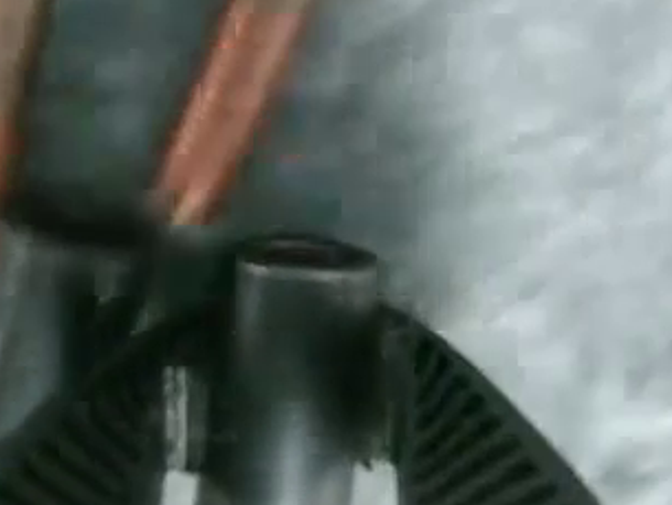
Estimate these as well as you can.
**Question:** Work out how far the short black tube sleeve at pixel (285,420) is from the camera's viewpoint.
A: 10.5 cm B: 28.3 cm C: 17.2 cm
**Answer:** A

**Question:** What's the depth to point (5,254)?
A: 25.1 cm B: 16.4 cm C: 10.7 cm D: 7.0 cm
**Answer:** C

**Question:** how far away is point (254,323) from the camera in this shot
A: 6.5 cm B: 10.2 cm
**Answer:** B

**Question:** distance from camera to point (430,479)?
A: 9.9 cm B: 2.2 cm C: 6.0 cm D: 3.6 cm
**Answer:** A

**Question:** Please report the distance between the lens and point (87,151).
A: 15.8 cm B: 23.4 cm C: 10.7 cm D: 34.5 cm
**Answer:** C

